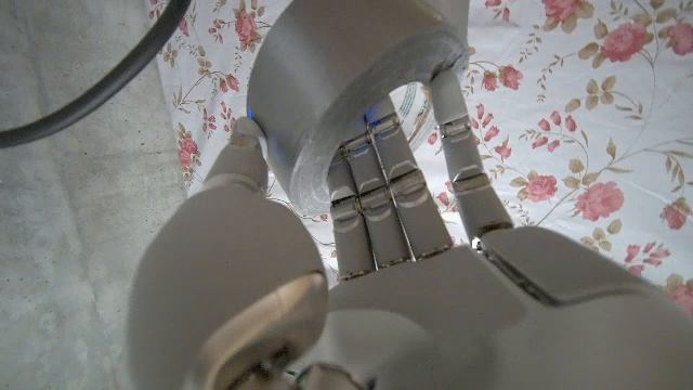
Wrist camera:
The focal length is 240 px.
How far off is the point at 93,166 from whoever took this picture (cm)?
The depth is 64.0 cm.
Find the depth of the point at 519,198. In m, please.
Roughly 0.462 m.
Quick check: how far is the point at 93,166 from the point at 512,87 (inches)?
Straight line: 38.8 in.
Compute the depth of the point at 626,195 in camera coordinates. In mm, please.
Looks like 411 mm.
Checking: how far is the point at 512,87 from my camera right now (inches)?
Maybe 16.6 in.
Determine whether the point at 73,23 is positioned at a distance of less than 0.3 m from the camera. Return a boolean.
false
